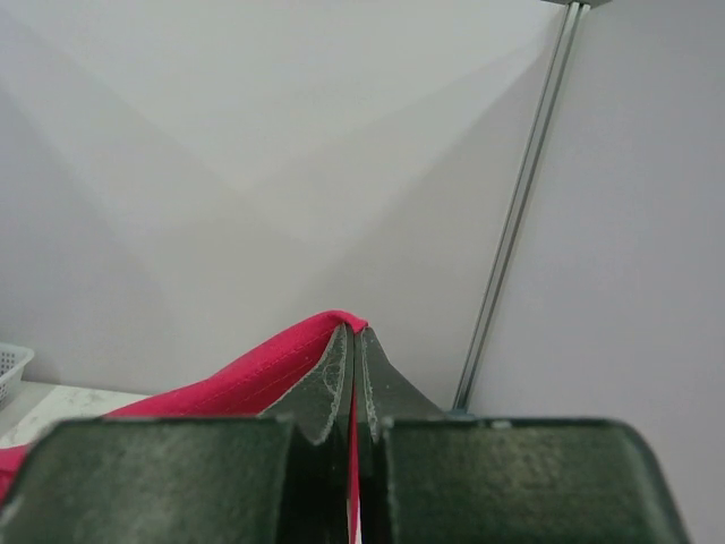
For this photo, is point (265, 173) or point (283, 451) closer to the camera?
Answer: point (283, 451)
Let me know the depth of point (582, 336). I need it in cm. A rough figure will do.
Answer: 65
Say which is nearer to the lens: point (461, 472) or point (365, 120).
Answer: point (461, 472)
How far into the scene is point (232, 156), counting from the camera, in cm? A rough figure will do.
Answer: 85
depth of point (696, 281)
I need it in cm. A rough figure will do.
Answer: 47
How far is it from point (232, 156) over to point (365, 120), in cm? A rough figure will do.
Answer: 26
